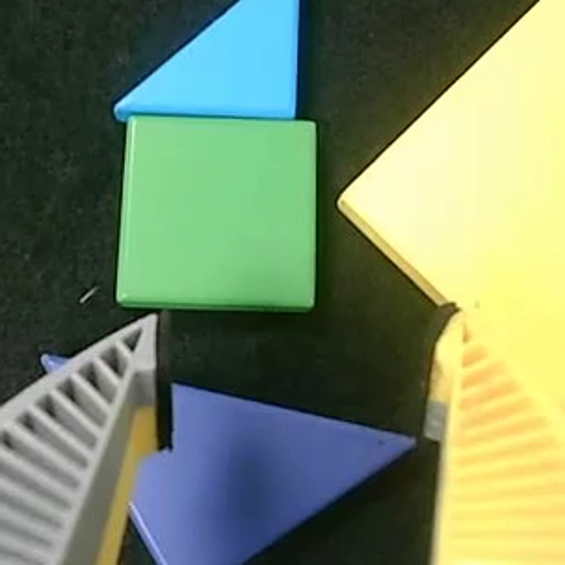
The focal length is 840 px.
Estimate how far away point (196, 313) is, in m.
0.163
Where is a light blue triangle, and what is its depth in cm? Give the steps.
Position in the image: (236, 69)
Endpoints: (202, 30), (275, 117)
Size in pixels = √((275 − 202)² + (117 − 30)²) = 114 px
Actual size ≈ 2.3 cm
Depth = focal length × actual size / size in pixels = 840 × 2.3 / 114 = 16.9 cm
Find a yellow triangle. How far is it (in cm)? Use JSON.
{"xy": [484, 199], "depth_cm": 15.4}
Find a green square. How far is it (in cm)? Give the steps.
Position in the image: (220, 209)
Endpoints: (121, 210), (314, 216)
Size in pixels = √((314 − 121)² + (216 − 210)²) = 193 px
Actual size ≈ 3.5 cm
Depth = focal length × actual size / size in pixels = 840 × 3.5 / 193 = 15.2 cm
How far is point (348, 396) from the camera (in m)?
0.158
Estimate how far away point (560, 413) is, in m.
0.104
